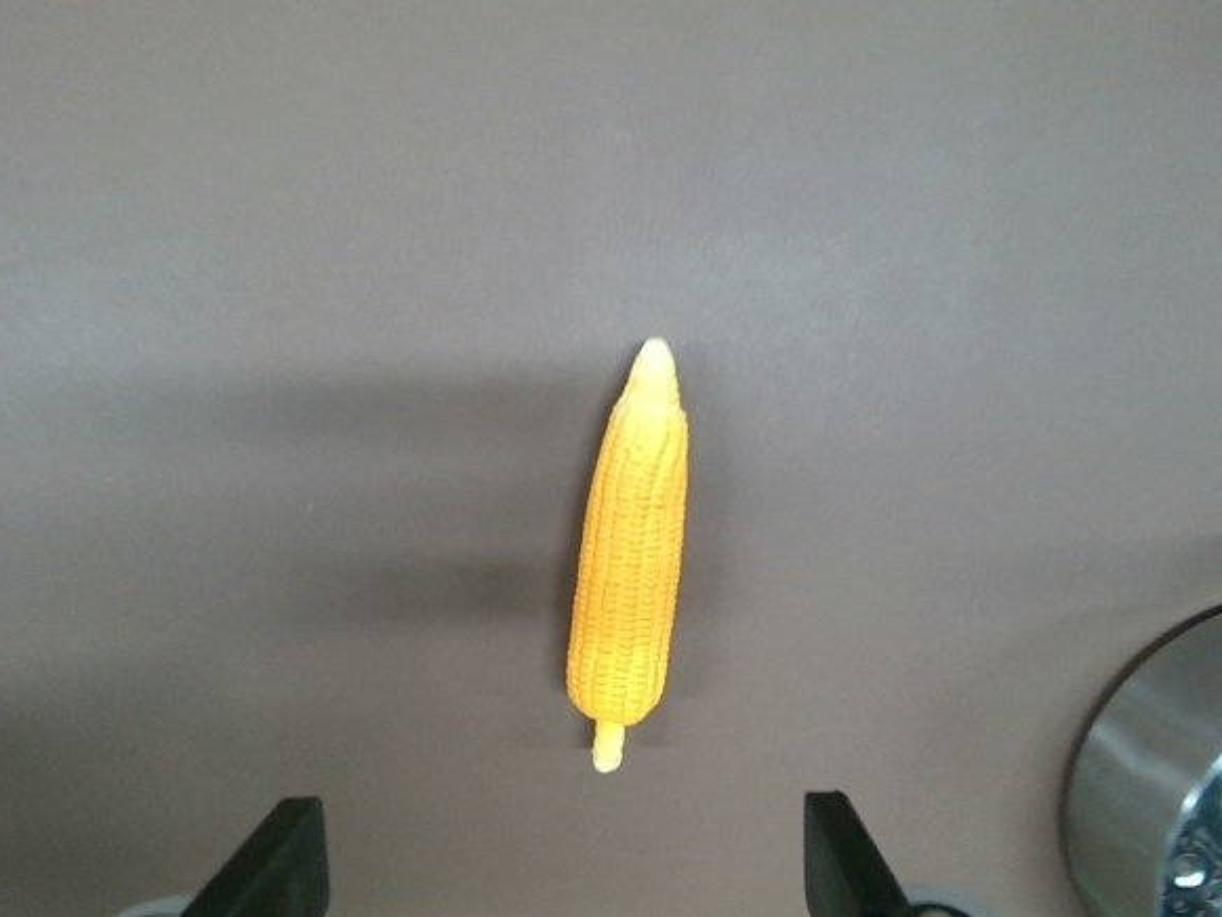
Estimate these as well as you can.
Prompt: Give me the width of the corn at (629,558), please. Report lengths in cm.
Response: Looks like 4.9 centimetres.

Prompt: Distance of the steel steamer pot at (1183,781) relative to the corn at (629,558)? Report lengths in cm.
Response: It comes to 26.4 centimetres.

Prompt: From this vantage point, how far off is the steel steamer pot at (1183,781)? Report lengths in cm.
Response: Maybe 35.6 centimetres.

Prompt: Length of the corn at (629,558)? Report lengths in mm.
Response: About 213 millimetres, I think.

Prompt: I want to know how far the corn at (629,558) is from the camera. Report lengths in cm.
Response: It's 37.2 centimetres away.

